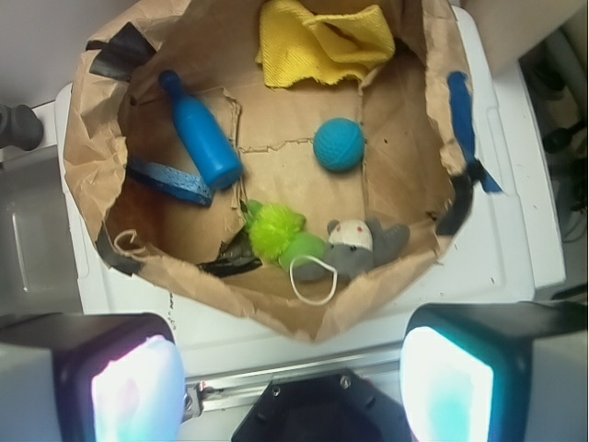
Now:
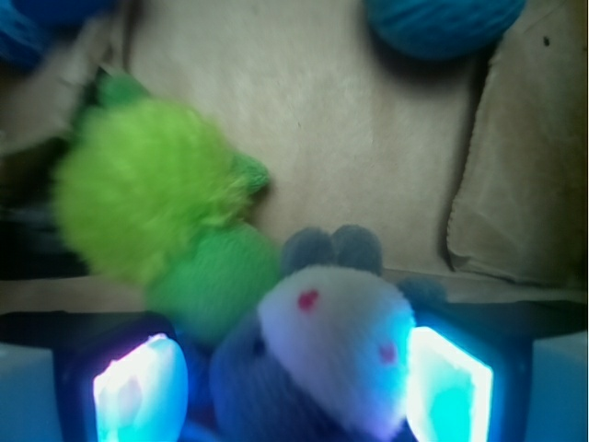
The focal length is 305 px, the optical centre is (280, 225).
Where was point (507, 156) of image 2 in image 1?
[379, 189]
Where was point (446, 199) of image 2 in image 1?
[365, 208]
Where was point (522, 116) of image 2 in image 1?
[381, 174]
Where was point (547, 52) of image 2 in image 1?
[386, 145]
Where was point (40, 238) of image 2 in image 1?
[234, 261]
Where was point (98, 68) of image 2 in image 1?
[240, 199]
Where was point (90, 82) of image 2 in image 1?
[240, 205]
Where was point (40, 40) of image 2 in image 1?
[213, 194]
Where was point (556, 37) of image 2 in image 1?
[390, 136]
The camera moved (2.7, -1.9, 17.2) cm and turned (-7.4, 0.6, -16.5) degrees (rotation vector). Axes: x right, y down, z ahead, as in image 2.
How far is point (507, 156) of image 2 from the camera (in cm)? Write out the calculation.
In image 1: (379, 189)
Lens distortion: too large to triangulate
Depth by eye ~ 8.2 cm
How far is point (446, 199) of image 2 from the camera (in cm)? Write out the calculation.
In image 1: (365, 208)
Lens distortion: small
With the camera's turn undone = (365, 208) rotated by (7.4, -0.6, 16.5) degrees = (369, 193)
Shift in x = 369 - 446 = -77 px
Pixels from centre = 369 - 280 = 89 px
Depth = (focal length * move right - pixels from centre * move ahead) / shift = (305 * 2.7 - 89 * 17.2) / (-77) = (823.5 - 1530.8) / (-77) = -707.3 / (-77) = 9.2 cm
